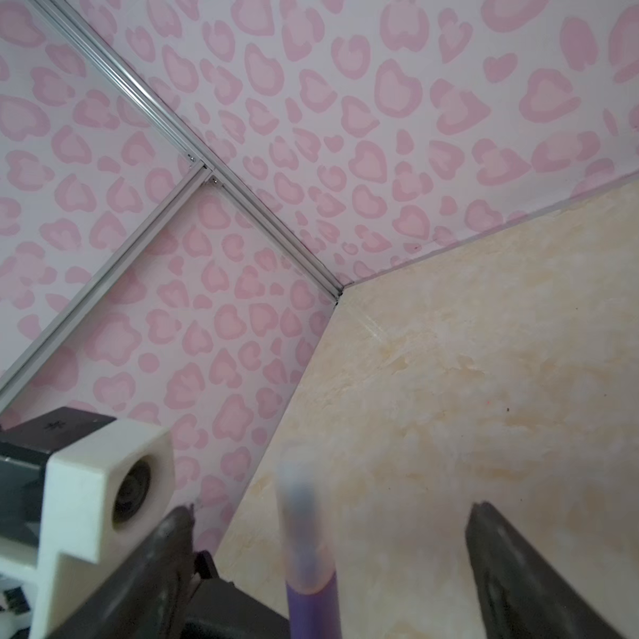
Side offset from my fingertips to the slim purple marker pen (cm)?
left: 0.4 cm
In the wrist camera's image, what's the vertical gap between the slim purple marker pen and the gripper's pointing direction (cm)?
down: 1.5 cm
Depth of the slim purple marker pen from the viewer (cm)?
9.7 cm
